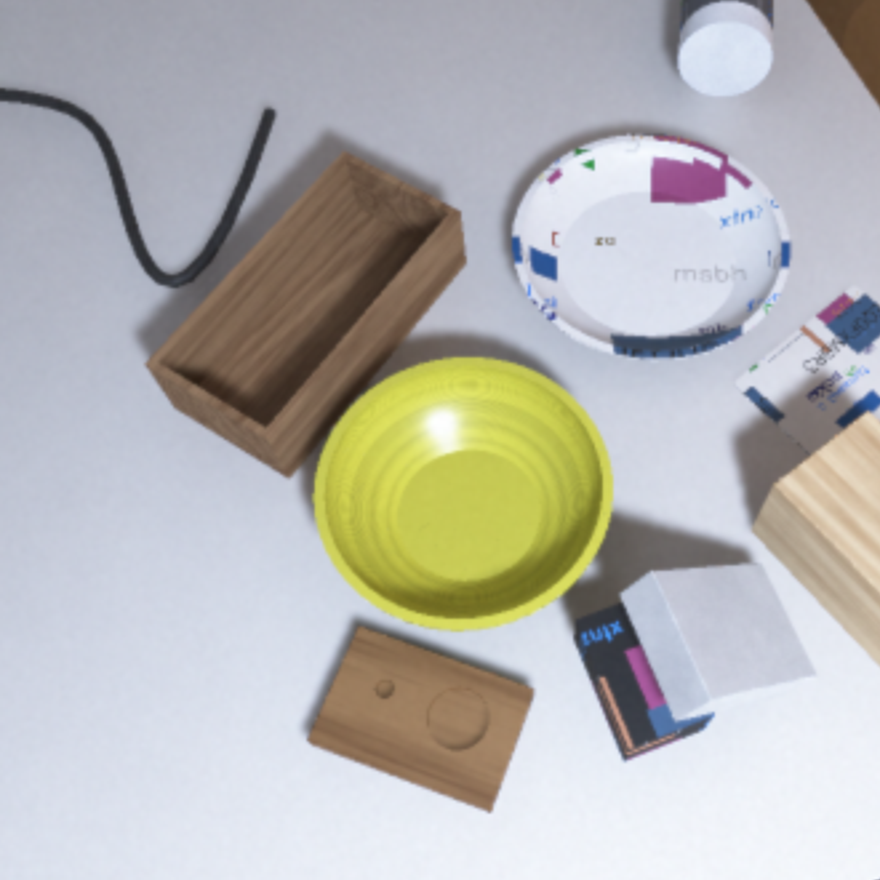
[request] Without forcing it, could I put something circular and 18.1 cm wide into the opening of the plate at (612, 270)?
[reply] Nope.
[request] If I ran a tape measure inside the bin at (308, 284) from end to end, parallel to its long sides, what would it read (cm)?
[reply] 13.4
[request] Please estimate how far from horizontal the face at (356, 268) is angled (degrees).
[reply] 0
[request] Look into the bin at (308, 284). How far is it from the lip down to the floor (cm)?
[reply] 3.5
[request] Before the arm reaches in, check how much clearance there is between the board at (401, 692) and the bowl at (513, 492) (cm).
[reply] 1.3
